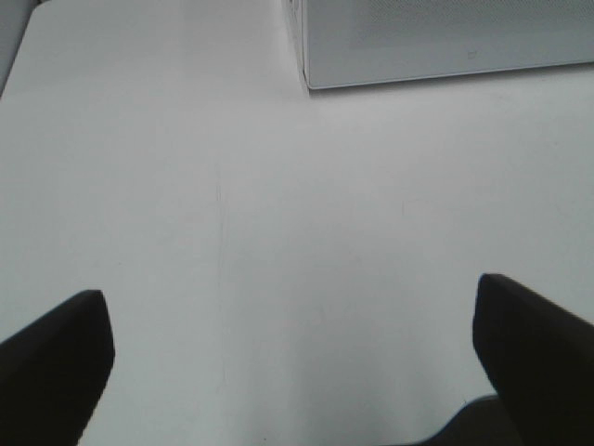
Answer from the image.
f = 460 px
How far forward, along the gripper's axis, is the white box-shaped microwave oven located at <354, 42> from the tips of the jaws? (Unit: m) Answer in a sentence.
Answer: The axial distance from the jaws to the white box-shaped microwave oven located at <354, 42> is 0.379 metres.
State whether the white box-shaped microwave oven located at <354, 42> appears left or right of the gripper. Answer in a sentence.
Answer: Relative to the end effector, the white box-shaped microwave oven located at <354, 42> falls on the right.
